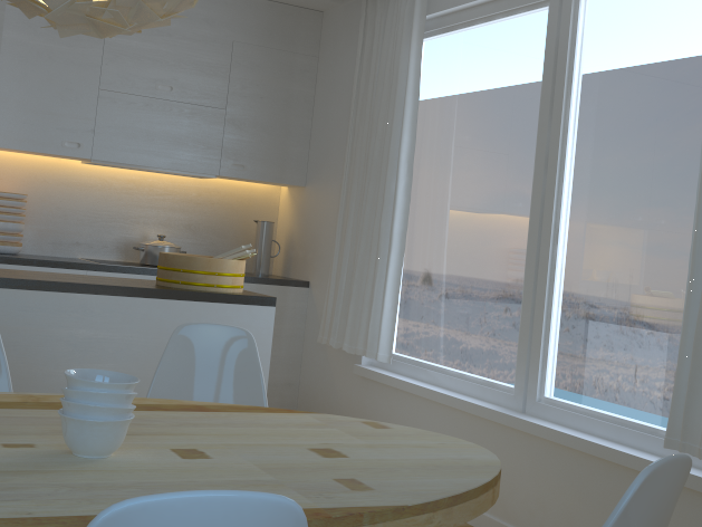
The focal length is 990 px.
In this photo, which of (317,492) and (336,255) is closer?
(317,492)

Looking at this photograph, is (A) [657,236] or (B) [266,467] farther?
(A) [657,236]

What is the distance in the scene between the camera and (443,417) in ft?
15.8

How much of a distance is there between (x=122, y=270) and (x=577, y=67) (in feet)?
9.25

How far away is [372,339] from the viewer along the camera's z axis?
5261 millimetres

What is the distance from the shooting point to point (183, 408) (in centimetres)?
261

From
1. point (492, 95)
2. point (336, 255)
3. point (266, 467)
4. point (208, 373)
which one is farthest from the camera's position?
point (336, 255)

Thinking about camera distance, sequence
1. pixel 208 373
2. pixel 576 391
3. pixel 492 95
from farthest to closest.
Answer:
pixel 492 95 > pixel 576 391 > pixel 208 373

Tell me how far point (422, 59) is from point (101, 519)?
461cm

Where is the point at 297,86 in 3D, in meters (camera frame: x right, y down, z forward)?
(-0.35, -1.14, 6.31)

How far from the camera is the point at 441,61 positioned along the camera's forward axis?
524cm

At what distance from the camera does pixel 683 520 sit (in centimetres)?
350

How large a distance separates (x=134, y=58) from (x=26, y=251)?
135 centimetres

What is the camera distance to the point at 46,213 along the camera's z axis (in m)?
6.00

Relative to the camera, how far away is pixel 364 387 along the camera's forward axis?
5.51m

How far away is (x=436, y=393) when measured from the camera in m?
4.79

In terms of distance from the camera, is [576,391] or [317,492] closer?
[317,492]

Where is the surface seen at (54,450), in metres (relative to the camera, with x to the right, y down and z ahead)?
(-0.60, 0.37, 1.99)

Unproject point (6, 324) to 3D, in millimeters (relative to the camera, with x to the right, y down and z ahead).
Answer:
(-1277, 225, 3639)

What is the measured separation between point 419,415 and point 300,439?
270 cm

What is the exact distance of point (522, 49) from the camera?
463cm

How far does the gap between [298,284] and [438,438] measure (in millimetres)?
3669

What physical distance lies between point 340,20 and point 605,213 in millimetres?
2682
